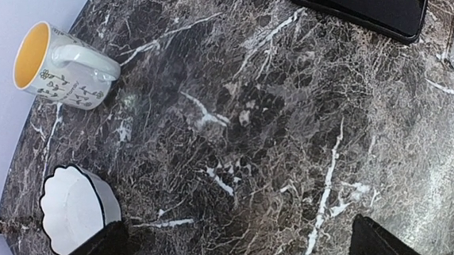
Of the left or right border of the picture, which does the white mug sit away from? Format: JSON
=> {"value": "right"}
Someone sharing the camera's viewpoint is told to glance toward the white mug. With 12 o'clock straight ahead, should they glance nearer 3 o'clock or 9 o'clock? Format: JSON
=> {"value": "9 o'clock"}
